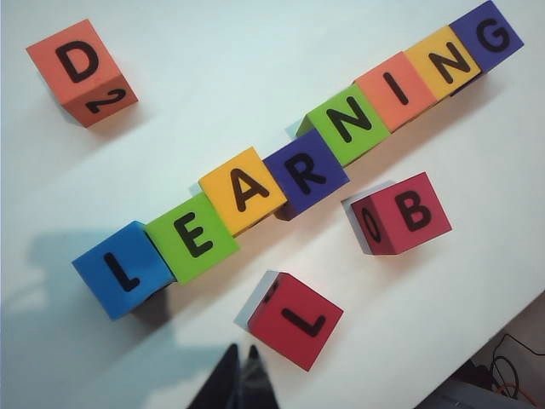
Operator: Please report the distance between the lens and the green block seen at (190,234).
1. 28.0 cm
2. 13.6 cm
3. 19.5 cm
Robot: 1.
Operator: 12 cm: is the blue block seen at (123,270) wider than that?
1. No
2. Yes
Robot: 1.
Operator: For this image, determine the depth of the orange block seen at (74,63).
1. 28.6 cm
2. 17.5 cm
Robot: 1.
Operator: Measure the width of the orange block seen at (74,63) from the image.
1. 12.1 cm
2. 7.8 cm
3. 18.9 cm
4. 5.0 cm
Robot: 4.
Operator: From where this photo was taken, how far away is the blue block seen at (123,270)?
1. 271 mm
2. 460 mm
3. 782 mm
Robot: 1.
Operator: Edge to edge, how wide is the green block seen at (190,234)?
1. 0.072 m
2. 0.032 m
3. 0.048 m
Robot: 3.
